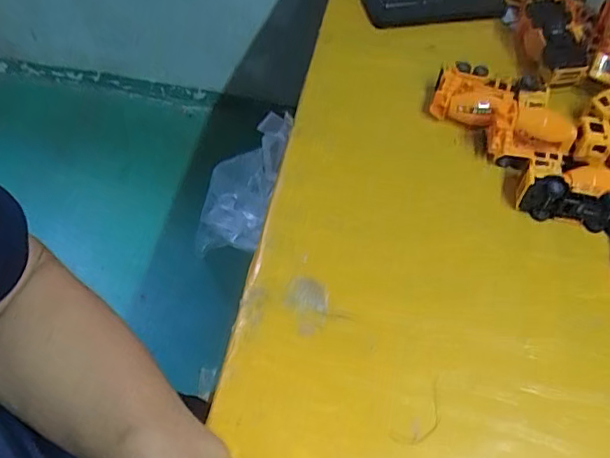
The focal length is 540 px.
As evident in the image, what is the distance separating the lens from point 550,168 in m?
0.477

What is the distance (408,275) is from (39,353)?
0.870ft

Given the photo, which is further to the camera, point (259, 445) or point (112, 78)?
point (112, 78)

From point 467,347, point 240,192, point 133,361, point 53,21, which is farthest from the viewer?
point 53,21

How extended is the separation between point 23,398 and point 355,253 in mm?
257

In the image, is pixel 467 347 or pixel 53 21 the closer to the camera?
pixel 467 347

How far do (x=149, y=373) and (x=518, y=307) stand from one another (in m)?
0.276

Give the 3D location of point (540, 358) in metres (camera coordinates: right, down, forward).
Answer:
(0.172, 0.095, 0.394)

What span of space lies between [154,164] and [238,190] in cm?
65.0

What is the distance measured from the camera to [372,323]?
1.326 feet

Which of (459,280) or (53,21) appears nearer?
(459,280)

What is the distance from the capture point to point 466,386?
38.1cm

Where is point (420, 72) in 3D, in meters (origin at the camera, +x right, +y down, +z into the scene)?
(0.139, -0.188, 0.648)

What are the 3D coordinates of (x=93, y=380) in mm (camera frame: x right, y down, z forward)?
(-129, 92, 329)

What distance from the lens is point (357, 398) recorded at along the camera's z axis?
0.373m

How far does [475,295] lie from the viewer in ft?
1.366

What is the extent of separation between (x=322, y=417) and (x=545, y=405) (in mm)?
156

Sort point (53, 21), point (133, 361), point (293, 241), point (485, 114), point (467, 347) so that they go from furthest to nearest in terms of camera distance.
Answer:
point (53, 21) > point (485, 114) > point (293, 241) > point (467, 347) > point (133, 361)

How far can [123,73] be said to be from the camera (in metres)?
1.507

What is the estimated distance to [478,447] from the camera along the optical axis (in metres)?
0.359

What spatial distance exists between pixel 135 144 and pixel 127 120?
0.234ft

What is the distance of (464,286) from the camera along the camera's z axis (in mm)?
419
